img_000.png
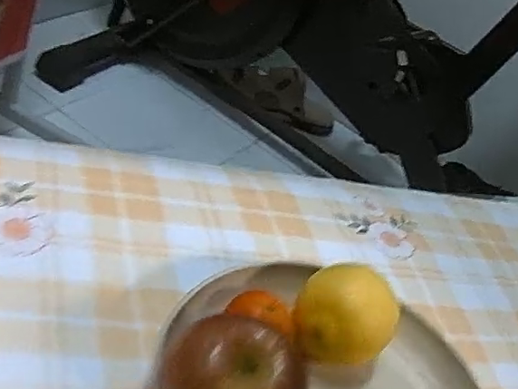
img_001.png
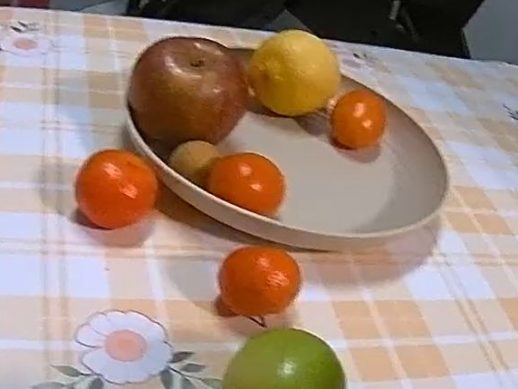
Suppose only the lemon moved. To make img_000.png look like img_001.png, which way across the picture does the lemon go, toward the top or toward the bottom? toward the top
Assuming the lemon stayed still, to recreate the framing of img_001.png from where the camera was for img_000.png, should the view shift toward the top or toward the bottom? toward the bottom
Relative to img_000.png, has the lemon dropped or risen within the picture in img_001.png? risen
